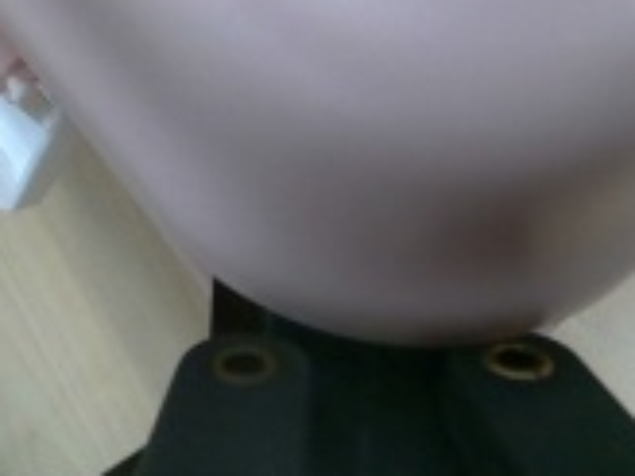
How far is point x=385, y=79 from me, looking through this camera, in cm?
Looks like 7.9cm.

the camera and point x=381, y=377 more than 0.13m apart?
no

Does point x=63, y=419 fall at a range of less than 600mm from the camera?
yes

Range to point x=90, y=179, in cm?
Roughly 27.9cm.

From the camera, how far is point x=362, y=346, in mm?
Maybe 89mm.

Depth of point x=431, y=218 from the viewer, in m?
It's about 0.082m away.

